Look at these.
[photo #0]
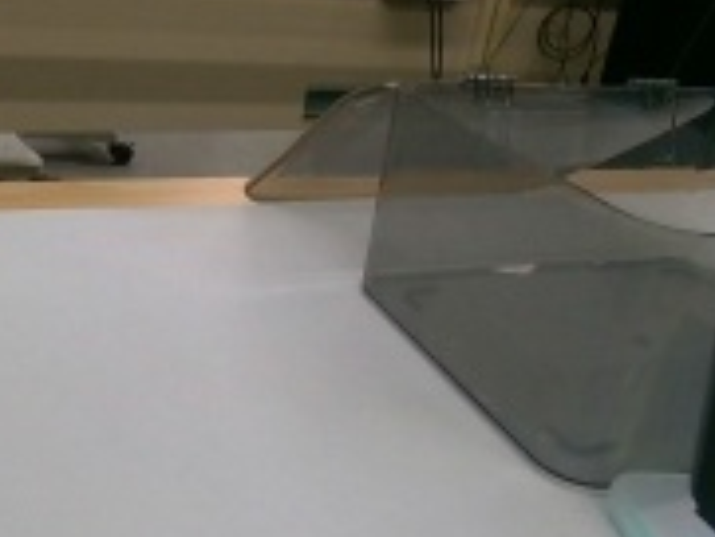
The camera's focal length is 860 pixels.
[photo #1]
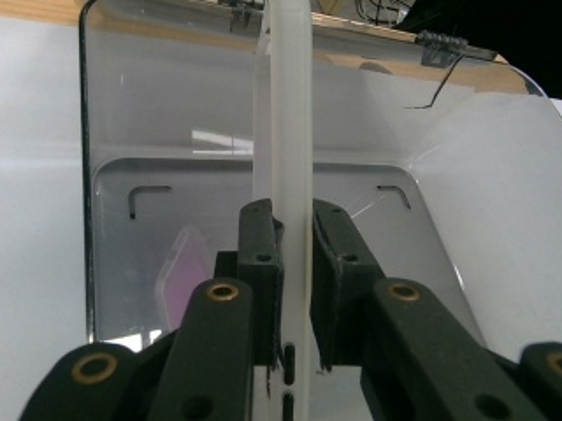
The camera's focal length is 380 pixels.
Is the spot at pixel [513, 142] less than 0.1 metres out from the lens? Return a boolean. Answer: False
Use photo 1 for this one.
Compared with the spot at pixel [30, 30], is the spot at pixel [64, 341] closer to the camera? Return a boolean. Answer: True
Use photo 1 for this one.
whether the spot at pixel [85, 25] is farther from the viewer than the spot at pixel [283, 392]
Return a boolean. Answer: True
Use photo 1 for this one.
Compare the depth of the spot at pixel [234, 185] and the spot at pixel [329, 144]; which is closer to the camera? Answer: Pretty sure it's the spot at pixel [234, 185].
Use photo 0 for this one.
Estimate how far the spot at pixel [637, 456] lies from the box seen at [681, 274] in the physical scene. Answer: About 0.071 metres.
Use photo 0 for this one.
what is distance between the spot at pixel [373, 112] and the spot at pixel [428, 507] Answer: 0.203 metres
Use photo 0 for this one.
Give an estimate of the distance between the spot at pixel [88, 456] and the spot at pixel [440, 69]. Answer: I'd say 1.551 metres.
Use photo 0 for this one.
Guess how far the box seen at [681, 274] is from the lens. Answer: Roughly 0.276 metres.
